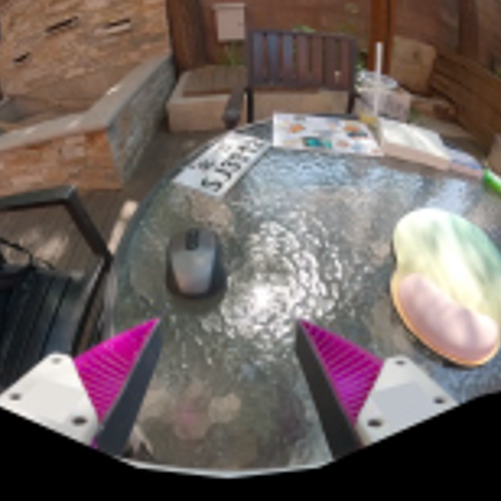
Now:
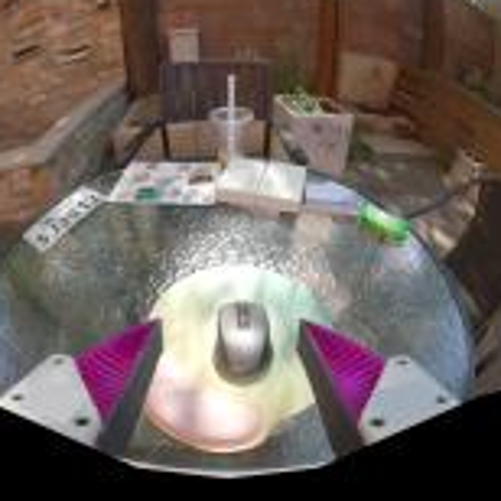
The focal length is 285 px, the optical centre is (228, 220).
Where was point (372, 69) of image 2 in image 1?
[412, 53]
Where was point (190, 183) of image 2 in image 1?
[350, 137]
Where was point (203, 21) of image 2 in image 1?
out of view
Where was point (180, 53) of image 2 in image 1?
[226, 27]
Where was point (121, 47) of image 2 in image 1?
[166, 20]
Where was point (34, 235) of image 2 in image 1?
[193, 180]
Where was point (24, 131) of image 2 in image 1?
[60, 105]
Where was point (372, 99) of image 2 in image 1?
[413, 81]
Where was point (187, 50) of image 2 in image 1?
[233, 24]
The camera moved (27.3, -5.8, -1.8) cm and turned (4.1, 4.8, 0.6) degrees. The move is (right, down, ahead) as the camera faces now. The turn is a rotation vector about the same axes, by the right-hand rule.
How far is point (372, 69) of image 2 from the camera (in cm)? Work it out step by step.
Same point in image 1: (412, 53)
Lens distortion: too large to triangulate
Depth ≈ 281.3 cm
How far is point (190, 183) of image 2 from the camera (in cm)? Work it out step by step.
Same point in image 1: (350, 137)
Lens distortion: too large to triangulate
Depth ≈ 56.3 cm
